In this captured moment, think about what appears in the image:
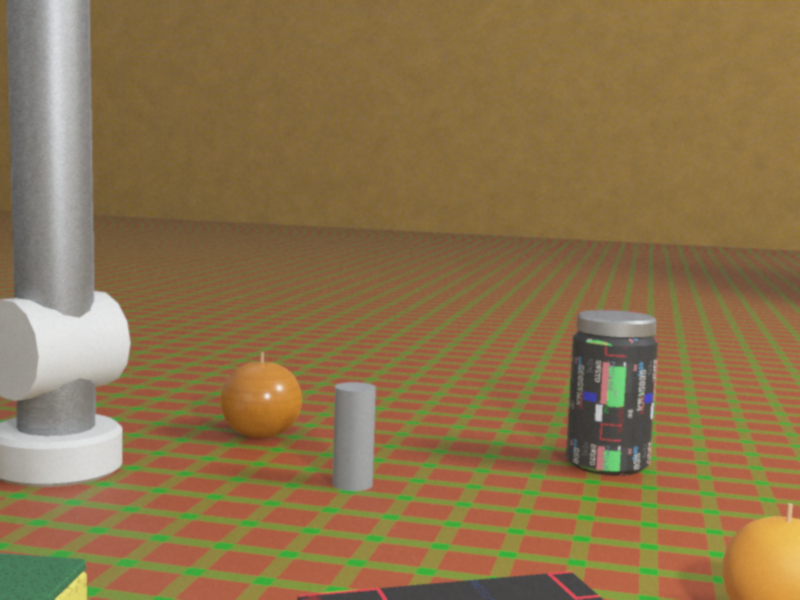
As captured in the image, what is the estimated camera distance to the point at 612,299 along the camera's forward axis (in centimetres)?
205.0

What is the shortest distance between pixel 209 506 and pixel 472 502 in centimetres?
19.7

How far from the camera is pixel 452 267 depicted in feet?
8.413

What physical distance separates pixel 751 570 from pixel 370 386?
1.113 feet

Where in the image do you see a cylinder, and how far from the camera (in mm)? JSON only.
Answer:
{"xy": [353, 436], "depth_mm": 807}

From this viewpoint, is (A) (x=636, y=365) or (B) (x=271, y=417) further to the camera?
(B) (x=271, y=417)

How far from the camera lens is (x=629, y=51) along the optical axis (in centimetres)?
358.6

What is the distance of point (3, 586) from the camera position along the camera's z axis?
0.535m

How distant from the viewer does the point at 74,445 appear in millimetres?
797

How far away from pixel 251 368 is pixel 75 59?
1.010 feet

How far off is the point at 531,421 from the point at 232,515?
1.302 ft

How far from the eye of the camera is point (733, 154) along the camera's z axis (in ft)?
11.639

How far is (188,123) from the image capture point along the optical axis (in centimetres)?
399.3

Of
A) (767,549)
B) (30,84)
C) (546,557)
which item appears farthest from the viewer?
(30,84)

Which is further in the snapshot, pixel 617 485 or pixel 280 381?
pixel 280 381

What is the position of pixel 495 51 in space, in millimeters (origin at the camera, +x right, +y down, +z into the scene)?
(338, -879, 3691)

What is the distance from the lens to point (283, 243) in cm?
309.7

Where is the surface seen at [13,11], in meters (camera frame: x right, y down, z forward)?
(-0.287, -0.214, 0.775)
